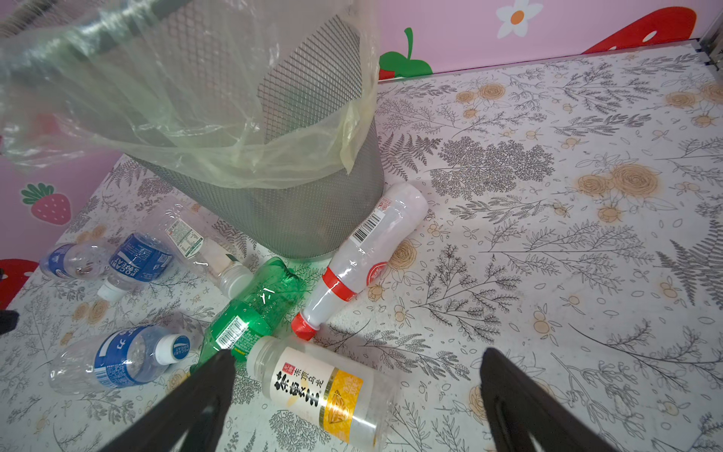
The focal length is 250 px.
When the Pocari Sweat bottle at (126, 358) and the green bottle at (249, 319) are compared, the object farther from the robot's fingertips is the Pocari Sweat bottle.
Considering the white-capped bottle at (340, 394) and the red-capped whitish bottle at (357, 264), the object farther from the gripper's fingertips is the red-capped whitish bottle.
